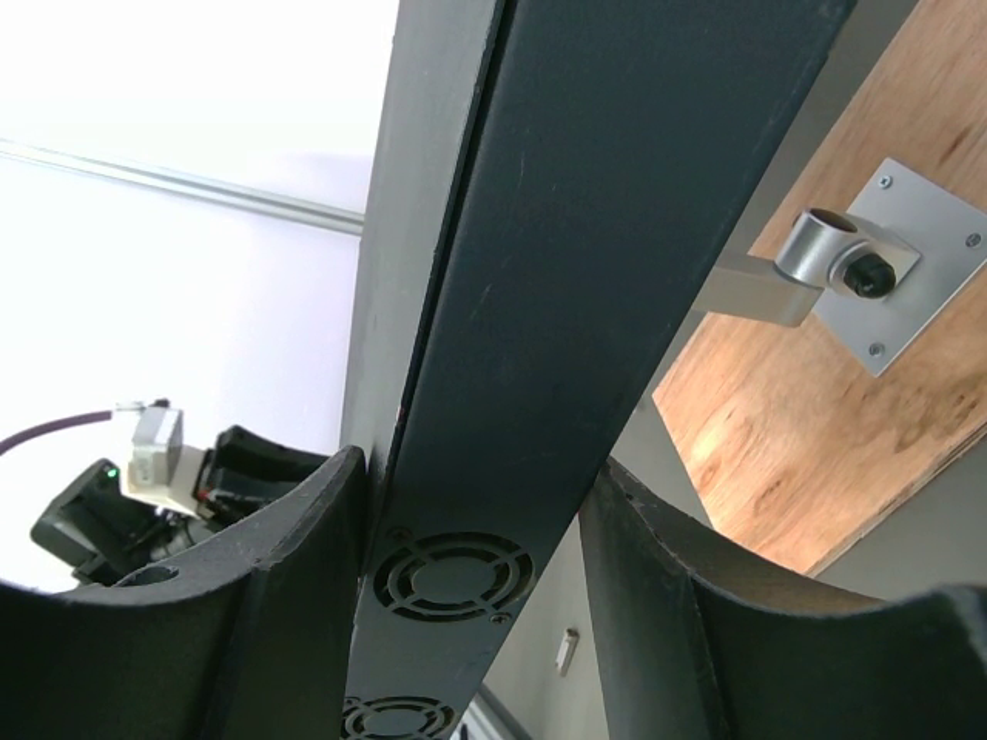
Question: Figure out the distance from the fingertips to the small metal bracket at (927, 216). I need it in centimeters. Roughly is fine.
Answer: approx. 33 cm

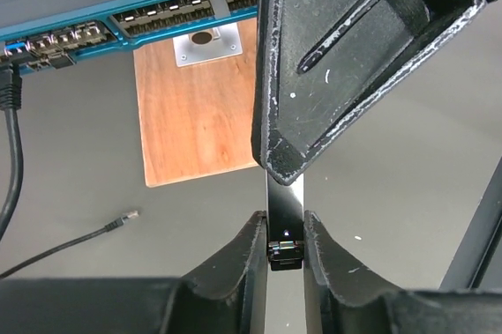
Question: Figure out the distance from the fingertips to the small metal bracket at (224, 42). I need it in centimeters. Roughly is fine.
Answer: approx. 44 cm

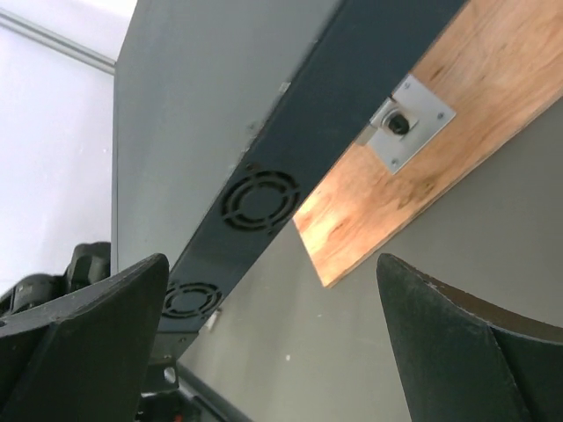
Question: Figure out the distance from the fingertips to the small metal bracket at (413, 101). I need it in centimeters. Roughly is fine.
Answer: approx. 37 cm

